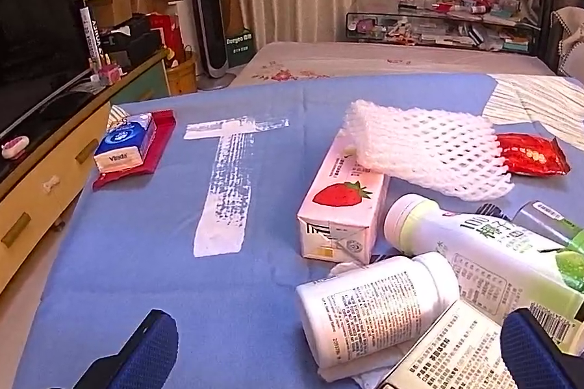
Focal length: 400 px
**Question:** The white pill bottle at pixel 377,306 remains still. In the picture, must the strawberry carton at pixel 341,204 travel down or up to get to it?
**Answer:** down

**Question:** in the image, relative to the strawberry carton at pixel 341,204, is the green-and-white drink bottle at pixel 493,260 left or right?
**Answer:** right

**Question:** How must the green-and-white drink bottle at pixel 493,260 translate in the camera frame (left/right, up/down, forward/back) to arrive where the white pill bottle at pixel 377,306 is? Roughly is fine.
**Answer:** left by 6 cm, down by 2 cm and back by 0 cm

